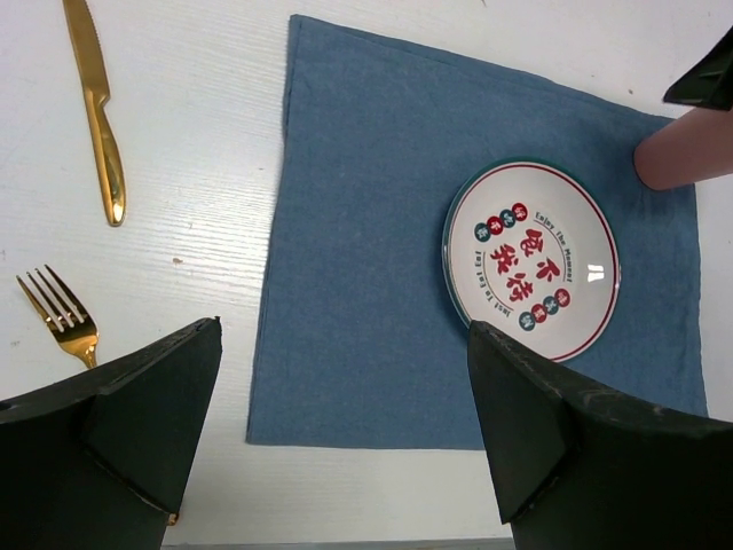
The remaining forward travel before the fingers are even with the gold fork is 89 millimetres.
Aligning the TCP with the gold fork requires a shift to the left.
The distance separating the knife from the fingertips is 341 millimetres.
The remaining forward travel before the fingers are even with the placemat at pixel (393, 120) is 294 millimetres.
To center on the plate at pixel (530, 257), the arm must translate right.
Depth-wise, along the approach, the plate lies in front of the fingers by 214 millimetres.
